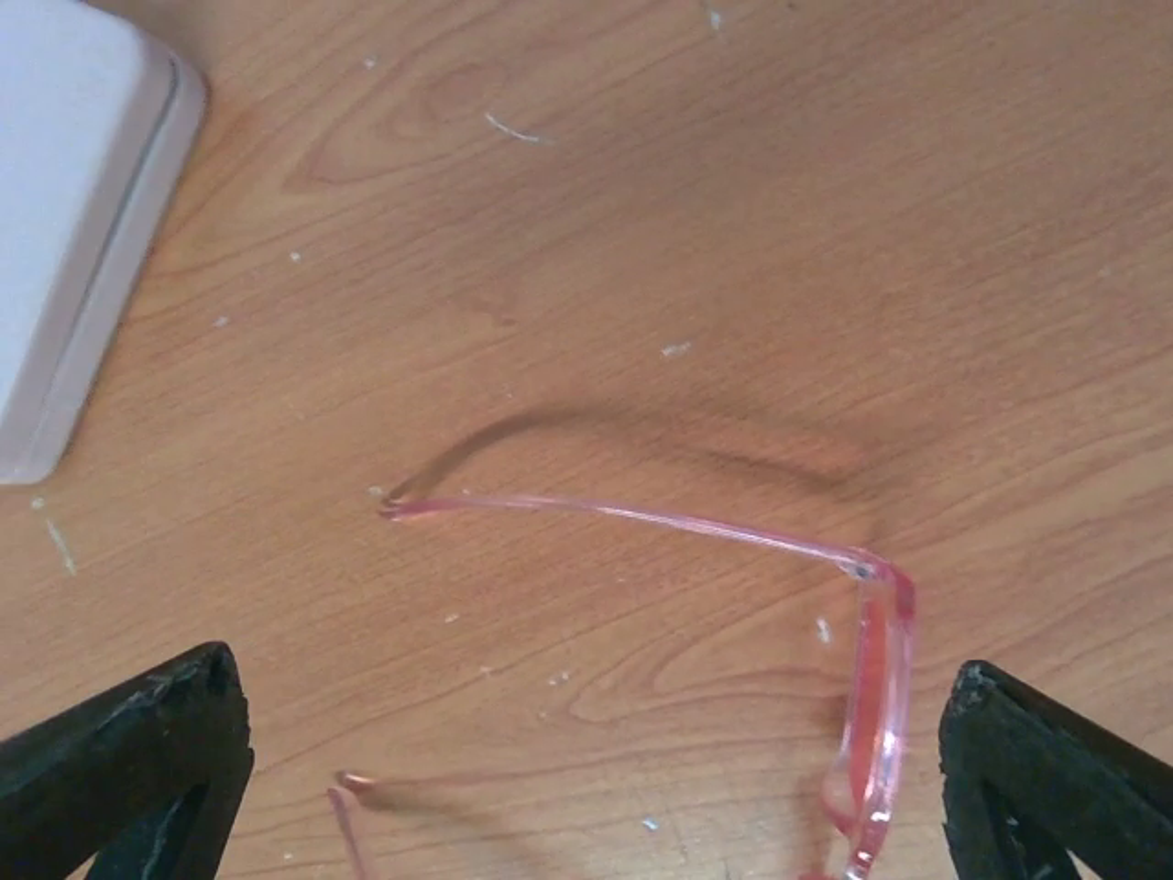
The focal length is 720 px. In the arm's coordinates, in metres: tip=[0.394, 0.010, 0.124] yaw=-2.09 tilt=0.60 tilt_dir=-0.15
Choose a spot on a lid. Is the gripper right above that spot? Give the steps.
Lid: pixel (83, 90)
Spot straight below the gripper: (694, 577)
Offset right in the image ≈ -0.185 m
Offset up in the image ≈ 0.154 m
Image right, in the arm's axes = (cos(yaw), sin(yaw)) = (cos(-2.09), sin(-2.09)) = (-0.496, -0.868)
Image up, in the arm's axes = (-sin(yaw), cos(yaw)) = (0.868, -0.496)
Move = offset right × image right + offset up × image up = -0.185 × (-0.496, -0.868) + 0.154 × (0.868, -0.496) = (0.225, 0.084) m
New position = tip + move = (0.394, 0.010) + (0.225, 0.084) = (0.619, 0.094) m
Length of the move = √(0.225² + 0.084²) = 0.240 m
Lined up (within 0.02 m)? 0.240 ≥ 0.02, so no
